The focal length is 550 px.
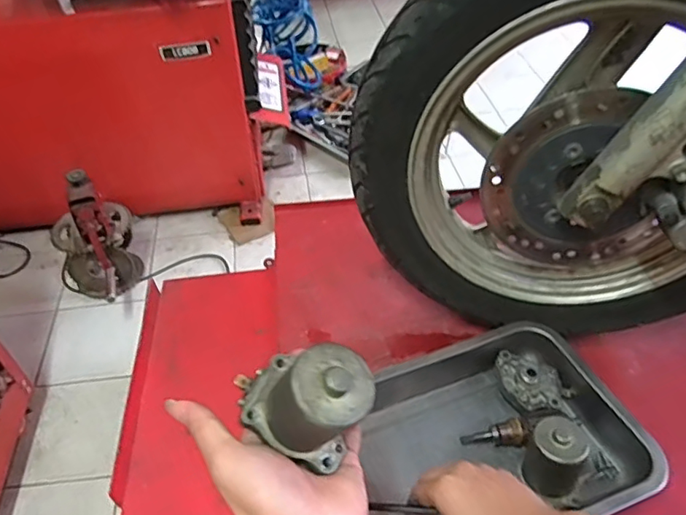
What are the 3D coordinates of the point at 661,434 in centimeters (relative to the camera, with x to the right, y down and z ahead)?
(32.7, 18.3, 59.3)

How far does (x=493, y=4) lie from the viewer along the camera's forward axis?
0.474m

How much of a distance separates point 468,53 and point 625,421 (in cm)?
39.0

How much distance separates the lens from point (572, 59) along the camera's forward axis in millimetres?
537

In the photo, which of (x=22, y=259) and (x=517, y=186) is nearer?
(x=517, y=186)

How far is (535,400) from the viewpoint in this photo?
0.609m

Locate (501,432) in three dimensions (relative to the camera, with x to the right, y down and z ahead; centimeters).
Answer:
(16.3, 18.2, 58.2)

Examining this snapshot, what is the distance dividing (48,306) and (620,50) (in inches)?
45.23

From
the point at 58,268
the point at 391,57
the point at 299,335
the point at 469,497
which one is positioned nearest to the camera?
the point at 469,497

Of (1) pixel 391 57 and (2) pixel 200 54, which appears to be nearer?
(1) pixel 391 57

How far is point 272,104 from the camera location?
1.265 m

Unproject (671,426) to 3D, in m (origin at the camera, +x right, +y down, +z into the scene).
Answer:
(0.338, 0.175, 0.597)

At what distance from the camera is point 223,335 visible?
2.355 feet

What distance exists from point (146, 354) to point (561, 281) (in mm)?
510

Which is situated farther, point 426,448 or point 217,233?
point 217,233

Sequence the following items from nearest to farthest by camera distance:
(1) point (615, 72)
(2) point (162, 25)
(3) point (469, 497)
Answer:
(3) point (469, 497) < (1) point (615, 72) < (2) point (162, 25)

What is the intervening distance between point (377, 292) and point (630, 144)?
1.213 feet

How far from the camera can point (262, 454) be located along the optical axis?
315 millimetres

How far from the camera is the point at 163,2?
1011 millimetres

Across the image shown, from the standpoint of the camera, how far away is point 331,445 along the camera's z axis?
13.85 inches

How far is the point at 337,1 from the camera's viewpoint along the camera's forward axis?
2195 millimetres

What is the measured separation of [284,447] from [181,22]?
92.6 centimetres

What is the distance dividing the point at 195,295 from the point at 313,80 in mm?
1064
